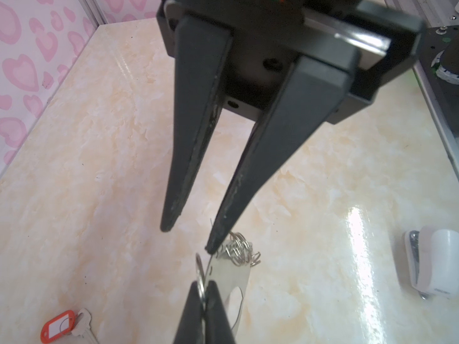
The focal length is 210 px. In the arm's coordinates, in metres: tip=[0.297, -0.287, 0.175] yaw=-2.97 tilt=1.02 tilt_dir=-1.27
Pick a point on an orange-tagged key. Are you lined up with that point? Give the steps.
Orange-tagged key: pixel (65, 326)
Spot straight below the gripper: (231, 302)
Offset right in the image ≈ -0.199 m
Offset up in the image ≈ -0.021 m
Image right, in the arm's axes = (cos(yaw), sin(yaw)) = (cos(-2.97), sin(-2.97)) = (-0.985, -0.171)
Image up, in the arm's axes = (-sin(yaw), cos(yaw)) = (0.171, -0.985)
Move = offset right · image right + offset up · image up = -0.199 · (-0.985, -0.171) + (-0.021) · (0.171, -0.985) = (0.192, 0.055) m
New position = tip + move = (0.297, -0.287) + (0.192, 0.055) = (0.489, -0.232) m
Length of the move = √(0.192² + 0.055²) = 0.200 m
Lined up (within 0.02 m)? 0.200 ≥ 0.02, so no
